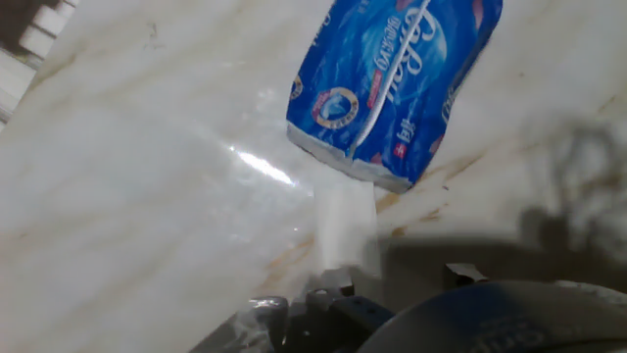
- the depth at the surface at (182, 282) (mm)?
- Maybe 318 millimeters.
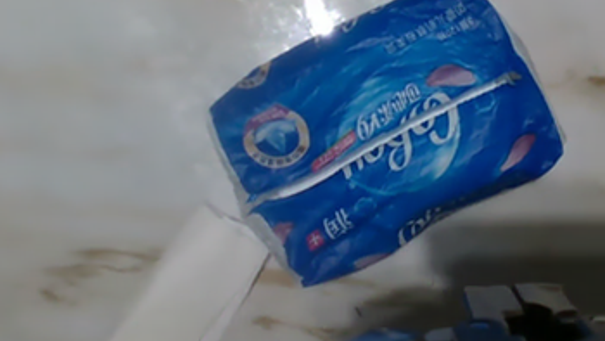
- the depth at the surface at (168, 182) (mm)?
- Maybe 401 millimeters.
